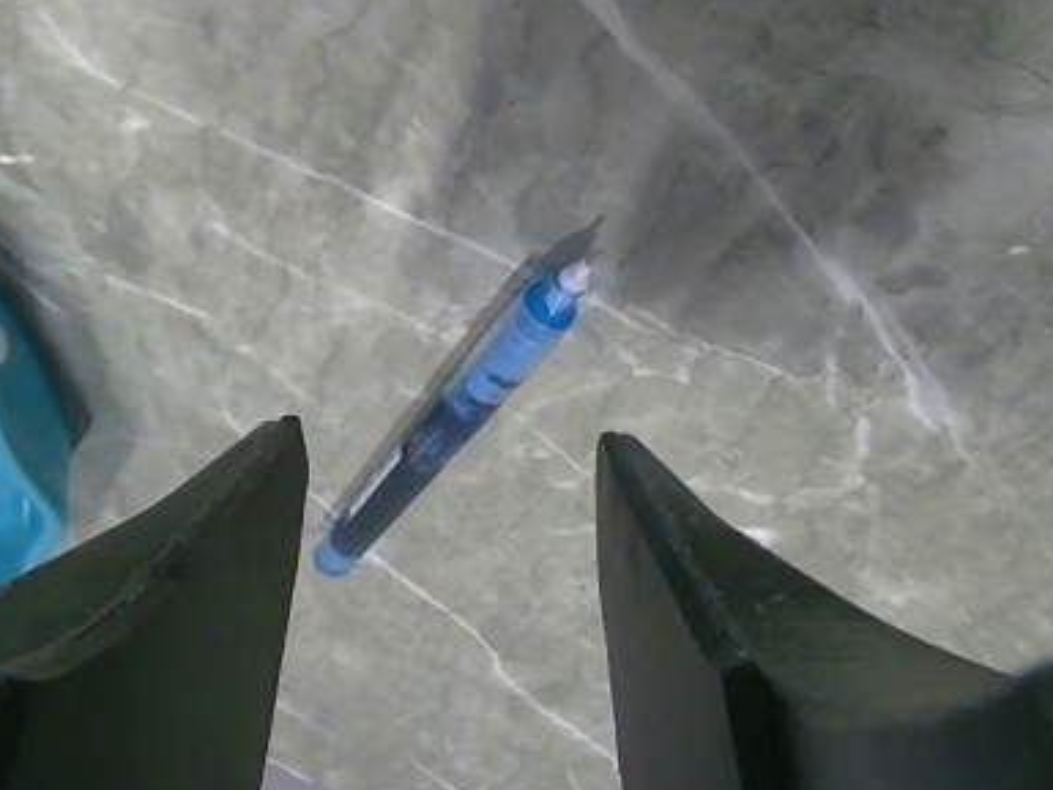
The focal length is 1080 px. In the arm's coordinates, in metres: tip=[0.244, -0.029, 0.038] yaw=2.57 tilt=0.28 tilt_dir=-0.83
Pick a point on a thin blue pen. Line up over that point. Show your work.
Thin blue pen: pixel (458, 405)
Spot straight below the gripper: (500, 333)
Offset right in the image ~ -0.007 m
Offset up in the image ~ -0.020 m
Image right, in the arm's axes = (cos(yaw), sin(yaw)) = (cos(2.57), sin(2.57)) = (-0.841, 0.541)
Image up, in the arm's axes = (-sin(yaw), cos(yaw)) = (-0.541, -0.841)
Move = offset right * image right + offset up * image up = -0.007 * (-0.841, 0.541) + (-0.020) * (-0.541, -0.841) = (0.017, 0.013) m
New position = tip + move = (0.244, -0.029) + (0.017, 0.013) = (0.261, -0.016) m
Distance to move = sqrt(0.017**2 + 0.013**2) = 0.021 m
Lined up already (within 0.02 m)? 0.021 >= 0.02, so no
